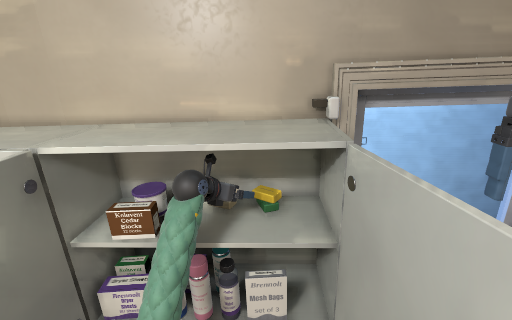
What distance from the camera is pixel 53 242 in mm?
670

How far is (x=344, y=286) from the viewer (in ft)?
2.099

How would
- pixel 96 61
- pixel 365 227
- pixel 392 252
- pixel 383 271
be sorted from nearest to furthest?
1. pixel 392 252
2. pixel 383 271
3. pixel 365 227
4. pixel 96 61

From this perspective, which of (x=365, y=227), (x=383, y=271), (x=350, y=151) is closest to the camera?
(x=383, y=271)

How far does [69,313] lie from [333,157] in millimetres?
836

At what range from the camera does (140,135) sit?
714 mm

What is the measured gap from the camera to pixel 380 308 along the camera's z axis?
483mm

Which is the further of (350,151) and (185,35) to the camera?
(185,35)

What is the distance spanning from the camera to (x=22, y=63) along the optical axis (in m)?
0.856

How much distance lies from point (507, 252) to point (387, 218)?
7.55 inches

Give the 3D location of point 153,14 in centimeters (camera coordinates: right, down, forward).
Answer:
(-30.8, -43.7, 78.9)

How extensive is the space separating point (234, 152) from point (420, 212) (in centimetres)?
62.9

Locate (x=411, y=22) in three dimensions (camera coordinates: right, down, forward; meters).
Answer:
(0.450, -0.398, 0.759)

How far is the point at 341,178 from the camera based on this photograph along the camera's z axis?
631mm

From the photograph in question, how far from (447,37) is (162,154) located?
963 mm

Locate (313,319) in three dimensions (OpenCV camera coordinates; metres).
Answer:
(0.177, 0.490, 0.807)

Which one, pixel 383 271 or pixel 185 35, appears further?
pixel 185 35

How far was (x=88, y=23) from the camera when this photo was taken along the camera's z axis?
2.647ft

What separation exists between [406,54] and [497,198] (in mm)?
593

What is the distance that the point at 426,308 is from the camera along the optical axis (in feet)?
1.194

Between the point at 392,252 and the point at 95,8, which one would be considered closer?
the point at 392,252

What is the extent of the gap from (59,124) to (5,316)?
0.608m

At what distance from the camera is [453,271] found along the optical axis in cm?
31.4
